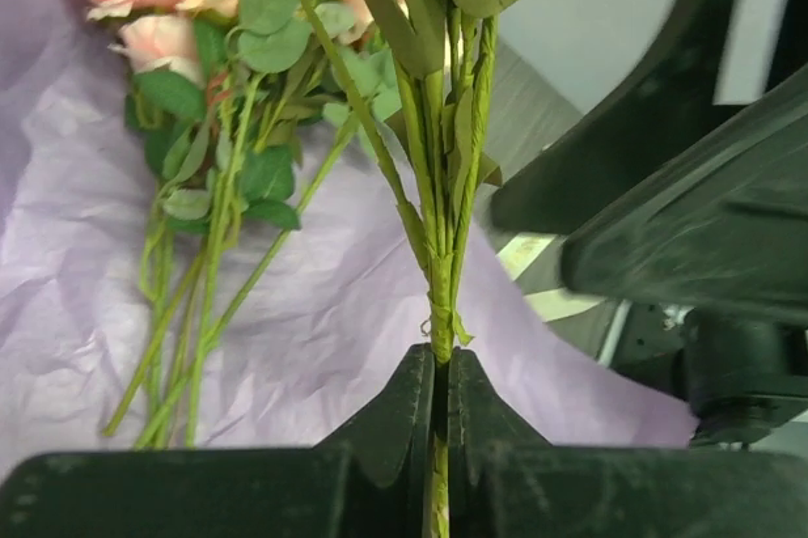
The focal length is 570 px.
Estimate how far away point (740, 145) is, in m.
0.112
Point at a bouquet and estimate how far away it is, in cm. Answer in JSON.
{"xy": [233, 79], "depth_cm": 33.9}
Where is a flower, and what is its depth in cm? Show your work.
Pixel: (160, 46)
Opposite edges: (121, 35), (197, 52)
Size in pixels = √((197 - 121)² + (52 - 35)²) = 78 px
Real size ≈ 4.5 cm
Distance from the camera = focal length × real size / size in pixels = 570 × 4.5 / 78 = 32.9 cm
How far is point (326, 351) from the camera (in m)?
0.354
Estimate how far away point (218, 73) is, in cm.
33.0
